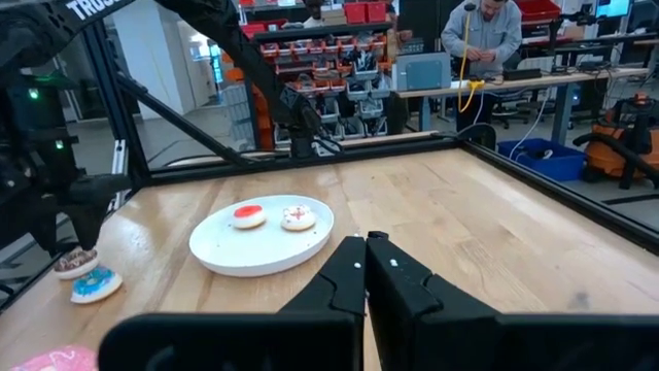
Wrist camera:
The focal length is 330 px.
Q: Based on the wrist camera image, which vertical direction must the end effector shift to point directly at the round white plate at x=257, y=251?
Down
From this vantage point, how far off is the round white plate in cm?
43.3 cm
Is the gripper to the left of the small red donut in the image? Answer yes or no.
No
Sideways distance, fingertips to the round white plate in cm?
Left by 10.7 cm
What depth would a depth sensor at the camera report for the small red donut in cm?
49.6 cm
